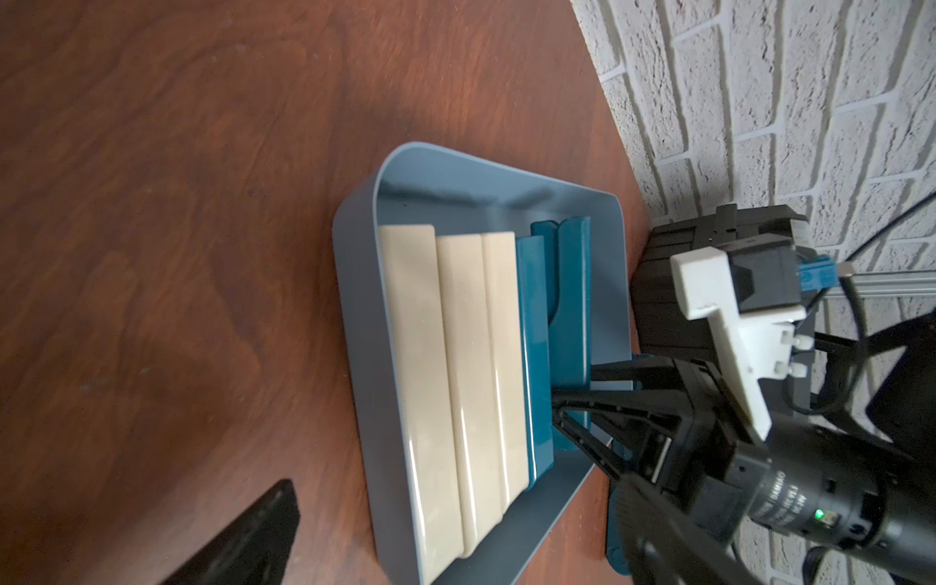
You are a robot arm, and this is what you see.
Measured left/right from the fingertips, the teal bar at (573, 304) sits 7.7cm to the right.
Measured sideways from the fingers, the position of the light blue storage box at (354, 314) is 4.1cm to the left.
The approach depth from the fingertips to the light blue storage box at (354, 314) is about 4.6cm.
The depth of the teal bar at (573, 304) is 22.8cm.
